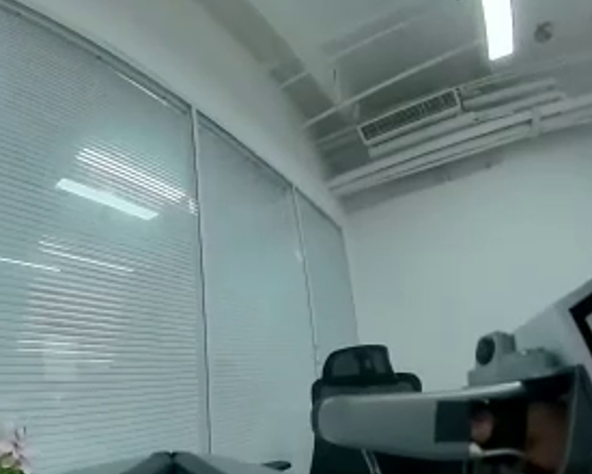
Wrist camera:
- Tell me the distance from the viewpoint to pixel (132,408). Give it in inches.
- around 31.1 in
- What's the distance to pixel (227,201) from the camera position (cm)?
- around 160.3 cm
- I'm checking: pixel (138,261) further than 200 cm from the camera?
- nope
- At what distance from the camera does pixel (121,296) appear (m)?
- around 0.881 m
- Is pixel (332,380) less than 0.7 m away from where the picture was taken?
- nope
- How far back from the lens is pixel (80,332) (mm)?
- around 718 mm
